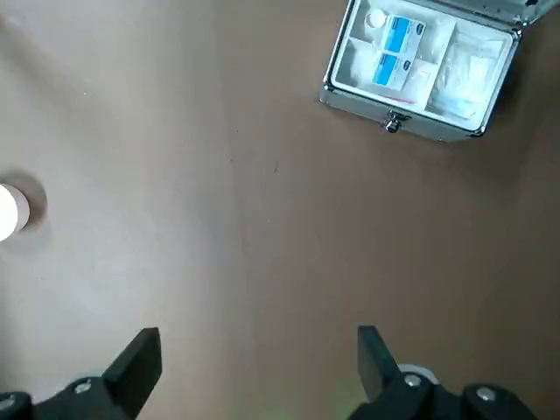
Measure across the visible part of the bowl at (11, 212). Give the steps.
True size ~ 8.9 cm
Opposite edges: (15, 186), (15, 232)
Size in the image = 232 - 186 = 46 px
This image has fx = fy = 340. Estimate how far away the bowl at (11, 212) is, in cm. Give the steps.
Distance = focal length * true size / size in the image = 340 * 8.9 / 46 = 65.8 cm
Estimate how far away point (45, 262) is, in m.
0.68
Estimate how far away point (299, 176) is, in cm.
62.9
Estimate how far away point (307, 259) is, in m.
0.65
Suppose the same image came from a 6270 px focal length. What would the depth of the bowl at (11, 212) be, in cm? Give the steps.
Distance = focal length * true size / size in the image = 6270 * 8.9 / 46 = 1213.1 cm
